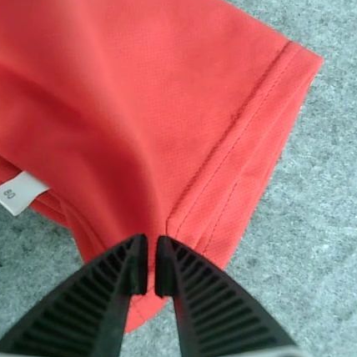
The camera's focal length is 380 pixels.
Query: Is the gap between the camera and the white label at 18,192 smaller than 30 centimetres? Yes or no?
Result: Yes.
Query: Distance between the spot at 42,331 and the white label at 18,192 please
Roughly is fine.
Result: 8 centimetres.
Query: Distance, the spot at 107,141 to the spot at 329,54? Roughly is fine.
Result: 14 centimetres.
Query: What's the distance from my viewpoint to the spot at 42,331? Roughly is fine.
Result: 9 centimetres.
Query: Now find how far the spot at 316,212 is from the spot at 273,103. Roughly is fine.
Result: 6 centimetres.
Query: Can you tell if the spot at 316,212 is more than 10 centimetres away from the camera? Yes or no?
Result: Yes.
